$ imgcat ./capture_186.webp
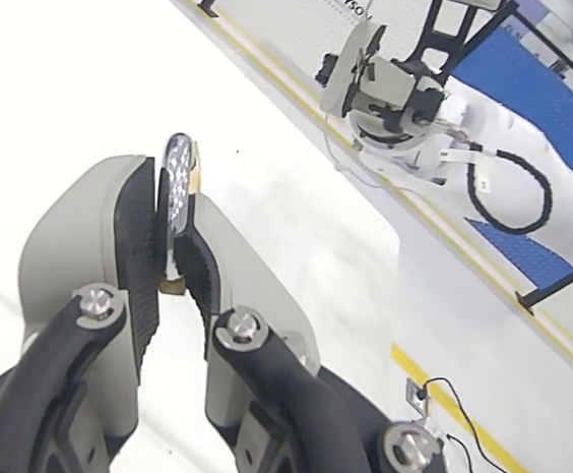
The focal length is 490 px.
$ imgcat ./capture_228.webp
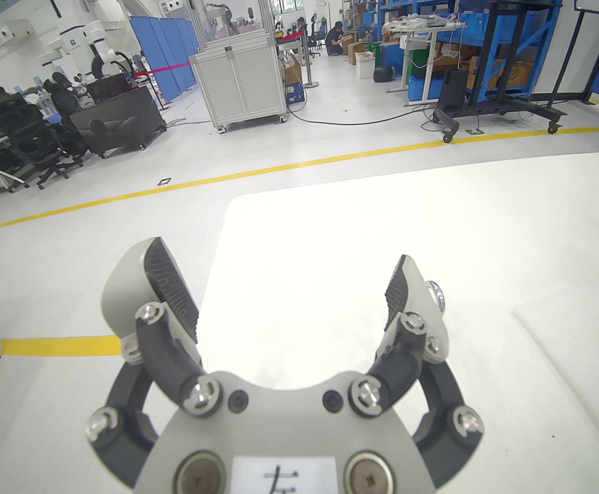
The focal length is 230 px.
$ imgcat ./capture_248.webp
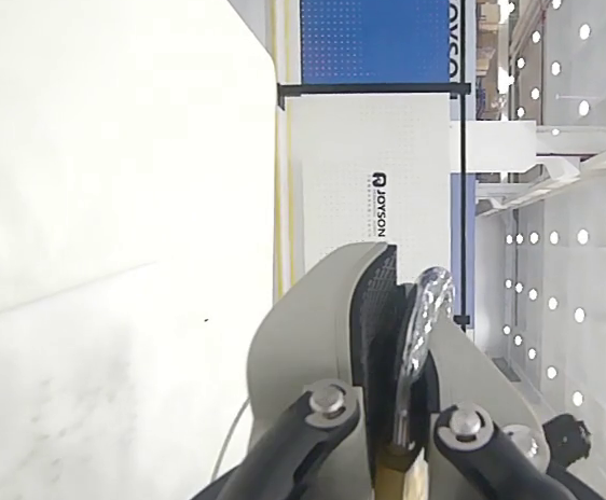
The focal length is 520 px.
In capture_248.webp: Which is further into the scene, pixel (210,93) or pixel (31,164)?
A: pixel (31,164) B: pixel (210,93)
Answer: B
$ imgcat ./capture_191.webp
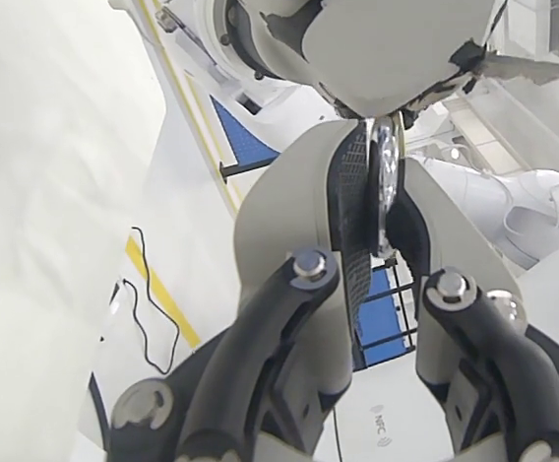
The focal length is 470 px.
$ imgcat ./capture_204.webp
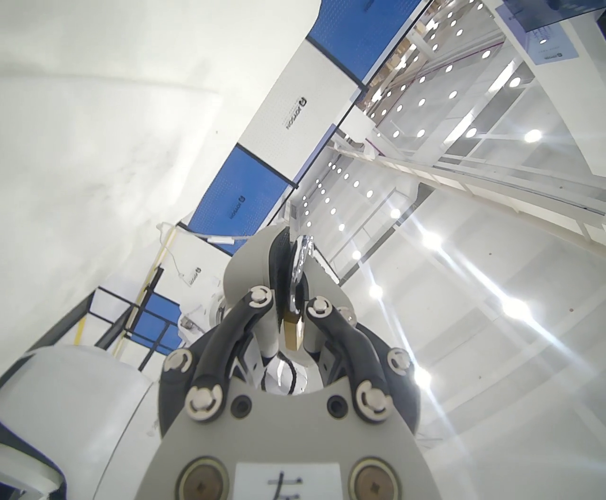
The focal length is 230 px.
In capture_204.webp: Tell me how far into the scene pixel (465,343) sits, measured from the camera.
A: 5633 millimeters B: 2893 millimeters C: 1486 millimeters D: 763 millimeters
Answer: A
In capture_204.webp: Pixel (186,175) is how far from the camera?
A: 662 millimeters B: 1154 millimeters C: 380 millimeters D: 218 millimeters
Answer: C
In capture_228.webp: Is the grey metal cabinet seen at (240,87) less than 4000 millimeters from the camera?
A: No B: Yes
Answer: B
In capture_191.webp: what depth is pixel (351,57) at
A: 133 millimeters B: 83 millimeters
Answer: A
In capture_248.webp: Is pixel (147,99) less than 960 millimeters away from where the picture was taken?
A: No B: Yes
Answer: B
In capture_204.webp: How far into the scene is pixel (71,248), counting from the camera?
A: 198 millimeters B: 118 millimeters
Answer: A
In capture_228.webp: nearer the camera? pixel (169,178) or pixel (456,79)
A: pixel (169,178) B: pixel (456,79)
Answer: B
